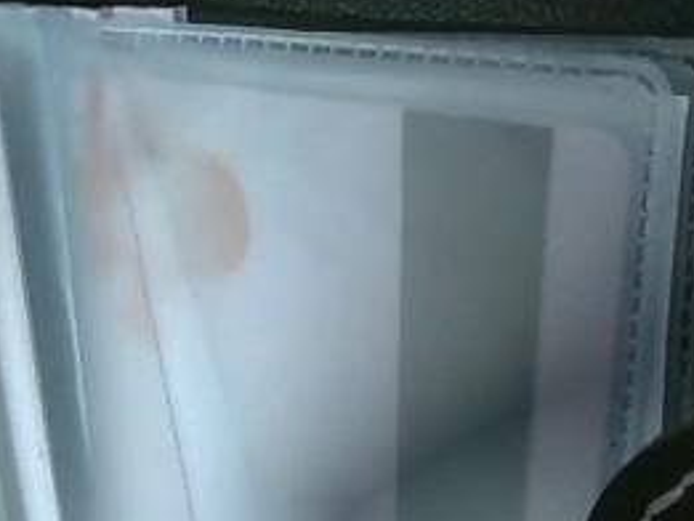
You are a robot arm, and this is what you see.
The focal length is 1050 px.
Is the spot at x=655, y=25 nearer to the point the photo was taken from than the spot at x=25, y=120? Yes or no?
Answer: yes
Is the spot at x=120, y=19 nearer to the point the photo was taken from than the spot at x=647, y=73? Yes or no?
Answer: no
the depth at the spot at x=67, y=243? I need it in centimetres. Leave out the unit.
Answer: 10.6
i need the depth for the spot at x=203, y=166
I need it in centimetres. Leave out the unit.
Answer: 9.6
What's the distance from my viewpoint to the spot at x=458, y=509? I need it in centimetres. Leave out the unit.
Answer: 9.2
